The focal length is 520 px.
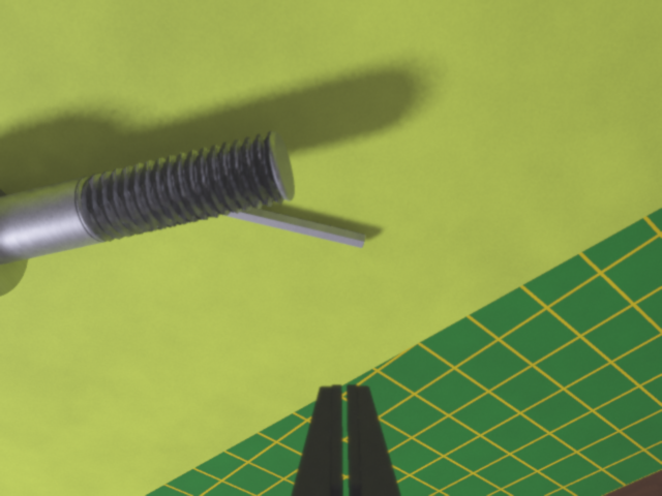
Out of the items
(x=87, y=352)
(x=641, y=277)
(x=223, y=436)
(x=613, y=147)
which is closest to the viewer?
(x=613, y=147)

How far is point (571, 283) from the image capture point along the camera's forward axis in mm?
194

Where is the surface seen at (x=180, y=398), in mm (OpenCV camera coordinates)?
(-66, 66, 229)

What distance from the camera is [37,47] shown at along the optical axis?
0.141 metres

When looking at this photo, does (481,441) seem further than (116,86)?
Yes

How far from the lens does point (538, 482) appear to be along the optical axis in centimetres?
27.4

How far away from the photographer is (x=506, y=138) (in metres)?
0.157

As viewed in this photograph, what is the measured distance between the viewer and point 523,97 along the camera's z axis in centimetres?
14.9

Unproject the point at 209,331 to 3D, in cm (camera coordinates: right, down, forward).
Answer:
(-4.8, 3.3, 20.5)

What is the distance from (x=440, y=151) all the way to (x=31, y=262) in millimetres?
147

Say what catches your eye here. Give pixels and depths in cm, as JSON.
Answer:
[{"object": "bolt", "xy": [141, 199], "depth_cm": 13.9}]

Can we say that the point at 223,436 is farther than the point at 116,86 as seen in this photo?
Yes

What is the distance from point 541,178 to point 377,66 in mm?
64

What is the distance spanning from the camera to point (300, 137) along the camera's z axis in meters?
0.157

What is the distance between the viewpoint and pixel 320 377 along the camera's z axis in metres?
0.221

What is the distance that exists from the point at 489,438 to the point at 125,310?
0.178 metres

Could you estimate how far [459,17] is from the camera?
13.7 cm

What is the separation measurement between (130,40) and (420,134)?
0.085 m
